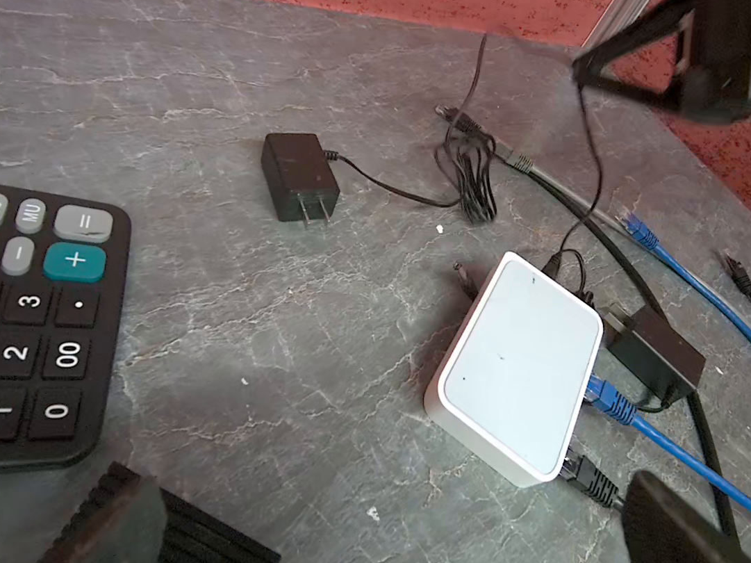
### Were the photo reflected across its horizontal midline, where would the white switch end up, left or right?
right

### Drag the white switch horizontally toward the nearest side edge of the frame. Which of its sides is at the back, left or right?
left

